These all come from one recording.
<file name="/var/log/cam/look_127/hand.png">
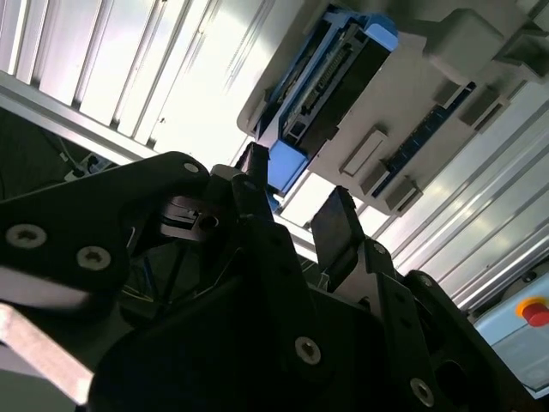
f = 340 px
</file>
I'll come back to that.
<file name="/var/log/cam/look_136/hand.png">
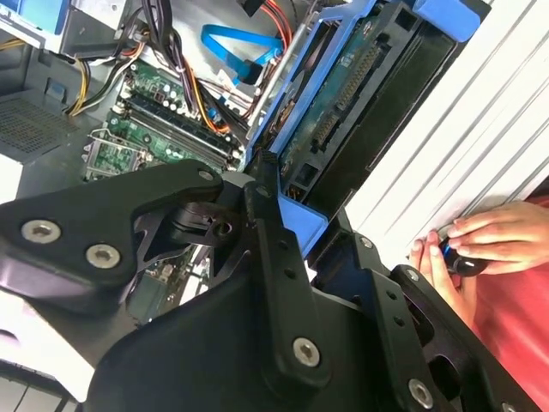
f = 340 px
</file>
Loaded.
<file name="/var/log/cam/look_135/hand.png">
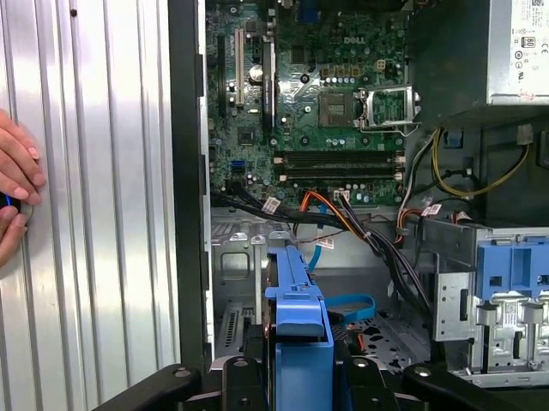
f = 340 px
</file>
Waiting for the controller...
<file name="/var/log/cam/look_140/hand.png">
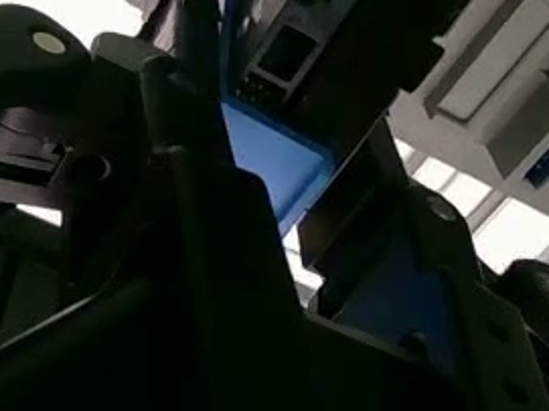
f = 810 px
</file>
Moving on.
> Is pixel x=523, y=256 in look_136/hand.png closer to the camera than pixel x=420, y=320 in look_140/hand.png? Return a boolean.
False
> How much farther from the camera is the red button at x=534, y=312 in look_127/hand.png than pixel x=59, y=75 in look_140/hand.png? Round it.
12 inches
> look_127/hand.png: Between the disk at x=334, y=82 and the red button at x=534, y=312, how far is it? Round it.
Approx. 16 inches
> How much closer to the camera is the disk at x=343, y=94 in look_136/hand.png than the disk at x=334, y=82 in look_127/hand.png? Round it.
2 inches
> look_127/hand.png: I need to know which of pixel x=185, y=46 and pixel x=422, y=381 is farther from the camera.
Pixel x=185, y=46
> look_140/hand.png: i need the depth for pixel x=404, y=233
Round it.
Approx. 5 inches
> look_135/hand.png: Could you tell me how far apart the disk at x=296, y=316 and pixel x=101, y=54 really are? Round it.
Approx. 17 inches
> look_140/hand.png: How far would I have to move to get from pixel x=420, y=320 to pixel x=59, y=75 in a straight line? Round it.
Approx. 2 inches
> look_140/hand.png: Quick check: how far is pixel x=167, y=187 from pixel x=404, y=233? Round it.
Approx. 2 inches
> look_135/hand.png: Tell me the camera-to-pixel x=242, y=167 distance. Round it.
Approx. 16 inches
